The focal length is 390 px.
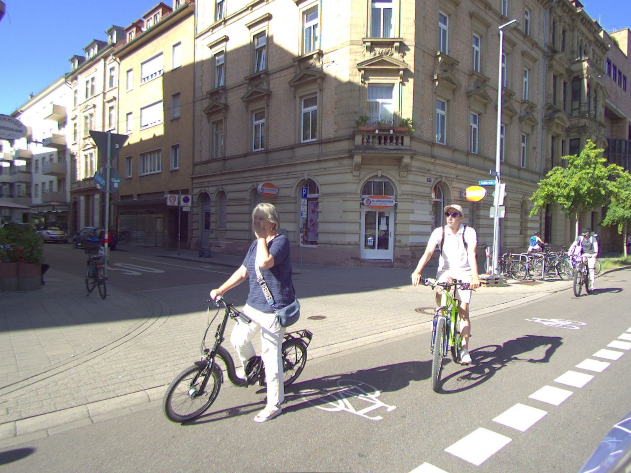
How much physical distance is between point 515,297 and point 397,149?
749 cm

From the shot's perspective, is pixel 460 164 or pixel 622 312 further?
pixel 460 164

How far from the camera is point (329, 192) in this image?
16.9 metres

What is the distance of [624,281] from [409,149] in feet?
29.2

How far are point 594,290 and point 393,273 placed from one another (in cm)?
584

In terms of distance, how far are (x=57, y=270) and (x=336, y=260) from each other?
33.3ft

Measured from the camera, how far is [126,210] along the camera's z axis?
102ft

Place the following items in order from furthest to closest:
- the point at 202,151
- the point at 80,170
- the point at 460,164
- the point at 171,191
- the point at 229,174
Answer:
the point at 80,170 > the point at 171,191 > the point at 202,151 > the point at 229,174 > the point at 460,164

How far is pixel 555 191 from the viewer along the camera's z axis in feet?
66.3

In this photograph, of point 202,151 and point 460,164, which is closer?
point 460,164

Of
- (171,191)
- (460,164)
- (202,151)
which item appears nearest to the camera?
(460,164)

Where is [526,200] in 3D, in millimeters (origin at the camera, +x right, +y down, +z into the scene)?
(12699, -2130, 23659)

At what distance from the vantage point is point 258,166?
1960 cm

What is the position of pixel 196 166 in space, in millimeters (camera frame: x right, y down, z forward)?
(-7204, -4099, 23670)

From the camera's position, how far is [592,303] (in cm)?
910

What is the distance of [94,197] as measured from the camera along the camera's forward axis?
3361cm

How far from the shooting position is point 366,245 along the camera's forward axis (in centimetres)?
1942

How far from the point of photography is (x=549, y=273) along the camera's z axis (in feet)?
51.2

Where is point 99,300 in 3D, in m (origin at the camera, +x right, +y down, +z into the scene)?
(-4.59, 1.32, 8.32)

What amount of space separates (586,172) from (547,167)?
5935 millimetres

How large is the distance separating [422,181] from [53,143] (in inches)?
1500

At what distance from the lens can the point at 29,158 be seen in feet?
155

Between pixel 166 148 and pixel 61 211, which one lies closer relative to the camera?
pixel 166 148
